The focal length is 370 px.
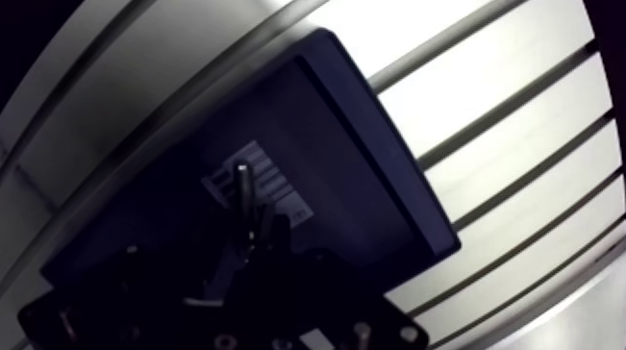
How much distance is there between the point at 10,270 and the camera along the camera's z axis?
0.21 m

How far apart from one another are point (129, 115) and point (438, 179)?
0.17 m

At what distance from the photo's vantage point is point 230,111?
6.49 inches

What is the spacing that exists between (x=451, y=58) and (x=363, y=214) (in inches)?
3.64

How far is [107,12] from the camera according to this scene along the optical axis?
0.15m

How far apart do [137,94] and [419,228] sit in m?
0.15

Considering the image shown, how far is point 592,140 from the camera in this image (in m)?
0.19

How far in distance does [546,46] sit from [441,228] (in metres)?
0.12

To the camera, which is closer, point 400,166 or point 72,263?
point 400,166

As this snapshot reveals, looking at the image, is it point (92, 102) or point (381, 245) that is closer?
point (92, 102)

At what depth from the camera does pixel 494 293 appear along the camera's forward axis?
0.24 meters

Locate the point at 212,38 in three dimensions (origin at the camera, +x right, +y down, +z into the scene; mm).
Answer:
(-46, -62, 156)

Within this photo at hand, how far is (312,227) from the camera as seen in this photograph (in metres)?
0.19

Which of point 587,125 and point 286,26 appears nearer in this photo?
point 286,26

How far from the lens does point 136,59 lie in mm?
156

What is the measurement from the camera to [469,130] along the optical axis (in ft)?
0.62

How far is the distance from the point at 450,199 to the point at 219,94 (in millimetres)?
136

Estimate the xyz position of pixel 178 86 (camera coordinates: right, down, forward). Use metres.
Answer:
(-0.064, -0.043, 0.164)

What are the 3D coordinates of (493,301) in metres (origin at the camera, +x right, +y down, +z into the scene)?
(0.135, 0.094, 0.240)

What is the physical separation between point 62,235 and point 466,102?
0.25m

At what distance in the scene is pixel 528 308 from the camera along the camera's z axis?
250 millimetres
